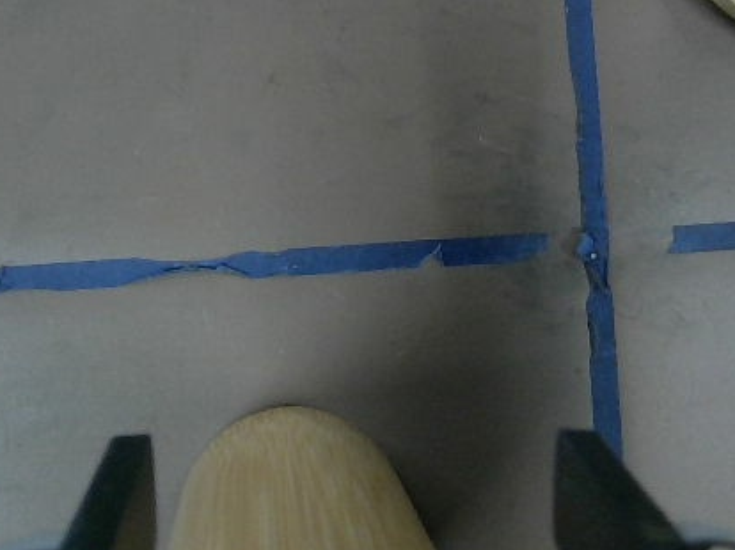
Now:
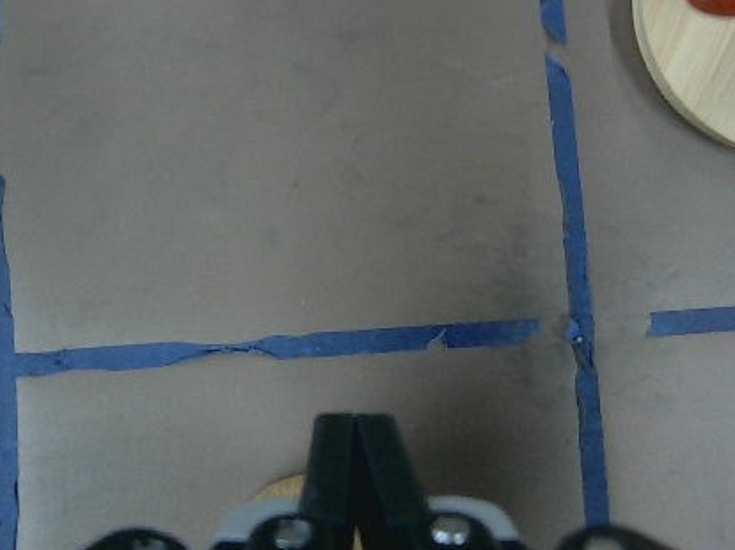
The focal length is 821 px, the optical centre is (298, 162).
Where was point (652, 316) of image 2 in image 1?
[675, 231]
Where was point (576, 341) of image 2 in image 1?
[589, 258]
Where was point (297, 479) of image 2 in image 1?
[271, 413]
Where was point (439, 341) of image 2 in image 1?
[433, 258]
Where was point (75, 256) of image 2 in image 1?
[15, 160]
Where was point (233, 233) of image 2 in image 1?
[199, 134]
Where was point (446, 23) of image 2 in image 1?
out of view
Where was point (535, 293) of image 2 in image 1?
[543, 204]
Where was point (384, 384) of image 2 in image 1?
[371, 306]
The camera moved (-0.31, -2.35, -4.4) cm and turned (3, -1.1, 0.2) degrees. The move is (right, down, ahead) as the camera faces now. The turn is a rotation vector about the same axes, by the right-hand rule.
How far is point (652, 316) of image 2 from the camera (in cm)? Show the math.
Same point in image 1: (675, 231)
Lens distortion: small
Without the rotation = (675, 231) rotated by (-3, 1.1, -0.2) degrees = (697, 274)
Disparity in x = 697 - 652 = 45 px
Pixels from centre = 697 - 298 = 399 px
Depth = (focal length · move right - pixels from centre · move ahead) / disparity = (821 · (-0.31) - 399 · (-4.4)) / 45 = (-254.51 - (-1755.6)) / 45 = 1501.09 / 45 = 33.4 cm
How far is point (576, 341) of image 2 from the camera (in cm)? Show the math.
Same point in image 1: (589, 258)
Lens distortion: small
Without the rotation = (589, 258) rotated by (-3, 1.1, -0.2) degrees = (610, 302)
Disparity in y = 302 - 341 = -39 px
Pixels from centre = 302 - 162 = 140 px
Depth = (focal length · move down - pixels from centre · move ahead) / disparity = (821 · (-2.35) - 140 · (-4.4)) / (-39) = (-1929.35 - (-616)) / (-39) = -1313.35 / (-39) = 33.7 cm
